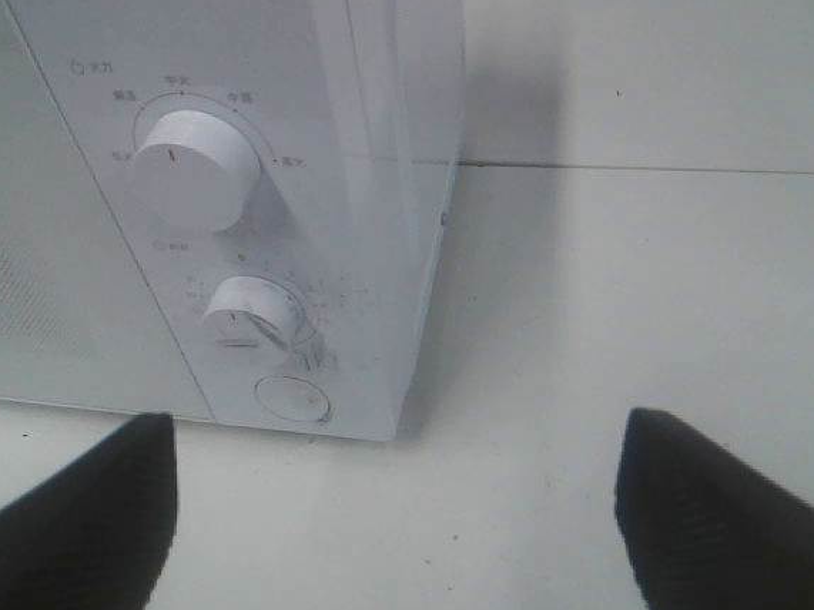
Please report the left/right offset of the round button located at (196, 168) from the gripper. Write numbers in words.
=> left: six centimetres
find the forward offset of the round button located at (196, 168) from the fingertips along the gripper's axis
Write numbers in words.
=> twelve centimetres
